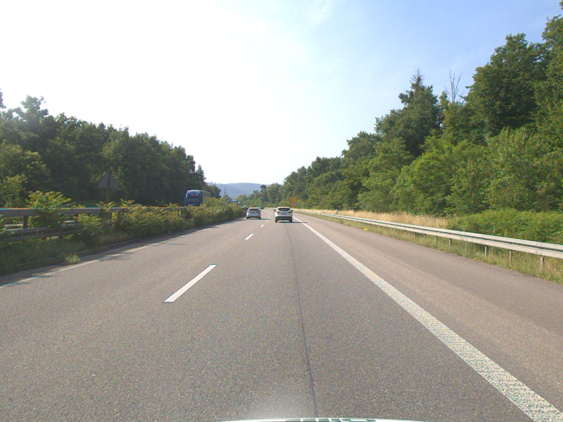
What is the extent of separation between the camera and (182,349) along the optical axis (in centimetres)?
618

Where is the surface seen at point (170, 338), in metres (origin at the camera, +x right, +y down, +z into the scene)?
(-1.30, 1.43, 6.75)

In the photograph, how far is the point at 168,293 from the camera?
10234 mm

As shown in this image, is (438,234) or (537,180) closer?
(438,234)

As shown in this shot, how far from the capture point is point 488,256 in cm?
1718

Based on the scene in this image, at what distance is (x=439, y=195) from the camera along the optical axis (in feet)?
159

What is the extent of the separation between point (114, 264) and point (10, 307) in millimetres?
6711

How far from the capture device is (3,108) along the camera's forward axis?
2860 inches

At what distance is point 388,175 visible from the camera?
69.4m

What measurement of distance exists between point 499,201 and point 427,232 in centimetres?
749

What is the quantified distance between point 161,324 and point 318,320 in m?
2.13

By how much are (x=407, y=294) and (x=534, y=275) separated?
16.0 feet

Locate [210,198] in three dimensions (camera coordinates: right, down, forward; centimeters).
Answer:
(-704, -113, 5650)

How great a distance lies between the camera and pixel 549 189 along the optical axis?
3046cm

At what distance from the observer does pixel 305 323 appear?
7.63 metres

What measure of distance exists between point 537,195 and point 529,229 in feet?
45.6

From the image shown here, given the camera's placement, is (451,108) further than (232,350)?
Yes

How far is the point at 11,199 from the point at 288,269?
7419cm

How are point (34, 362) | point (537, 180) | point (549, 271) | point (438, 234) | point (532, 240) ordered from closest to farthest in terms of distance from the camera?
1. point (34, 362)
2. point (549, 271)
3. point (532, 240)
4. point (438, 234)
5. point (537, 180)

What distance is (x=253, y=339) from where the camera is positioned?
6709 mm

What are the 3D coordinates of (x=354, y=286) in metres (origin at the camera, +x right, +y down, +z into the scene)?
(1.45, 1.43, 11.24)

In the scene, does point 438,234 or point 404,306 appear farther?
point 438,234

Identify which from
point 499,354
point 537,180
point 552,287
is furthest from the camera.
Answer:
point 537,180
